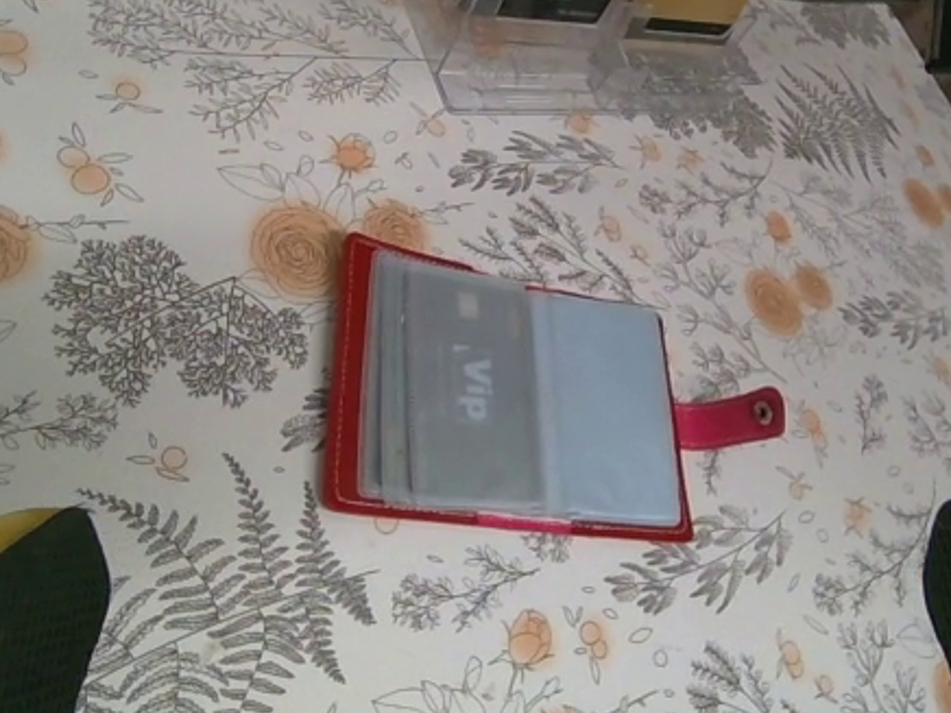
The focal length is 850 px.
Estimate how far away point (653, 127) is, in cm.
47.8
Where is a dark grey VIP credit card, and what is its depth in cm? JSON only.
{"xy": [472, 411], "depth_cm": 31.6}
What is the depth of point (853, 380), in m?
0.459
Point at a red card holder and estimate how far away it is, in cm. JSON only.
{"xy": [747, 417], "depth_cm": 36.7}
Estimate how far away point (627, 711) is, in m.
0.299
